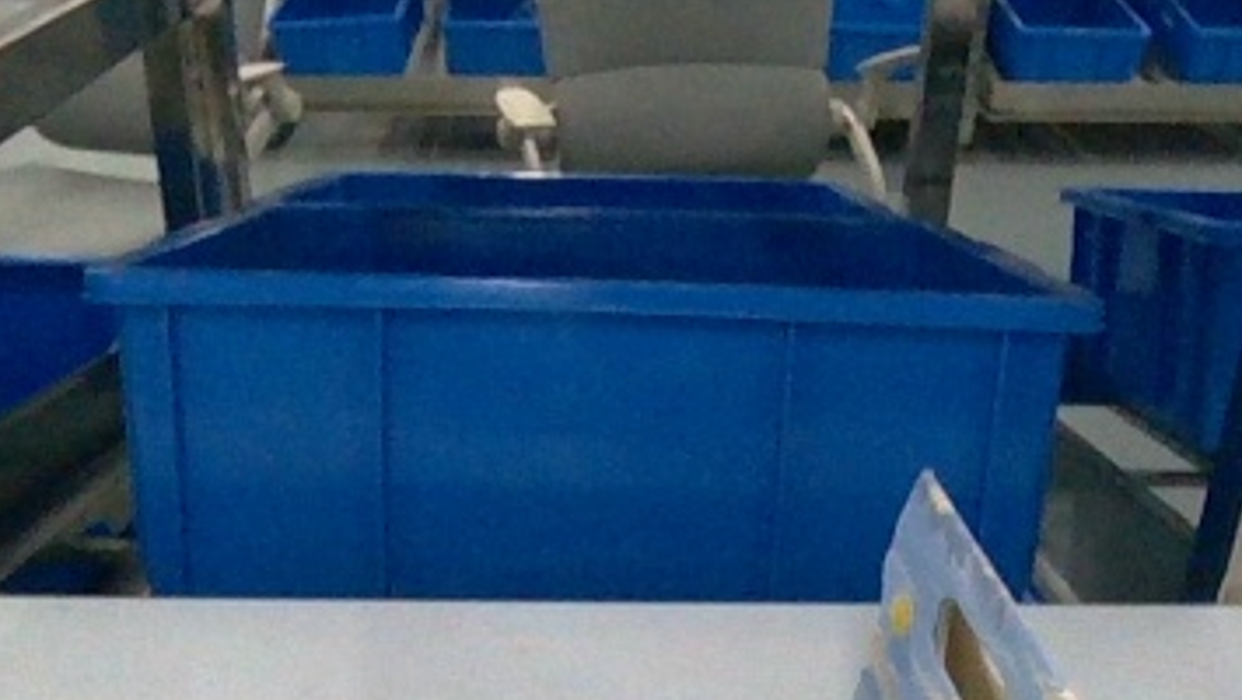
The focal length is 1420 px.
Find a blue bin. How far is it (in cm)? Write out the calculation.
Position in the image: (757, 393)
Opposite edges: (127, 392), (1058, 392)
Span in pixels = 1058 - 127 = 931 px
Actual span ~ 44.6 cm
Depth = focal length * actual span / span in pixels = 1420 * 44.6 / 931 = 68.0 cm
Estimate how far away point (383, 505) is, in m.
0.69
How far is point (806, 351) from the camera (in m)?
0.67
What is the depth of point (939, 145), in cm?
126.9
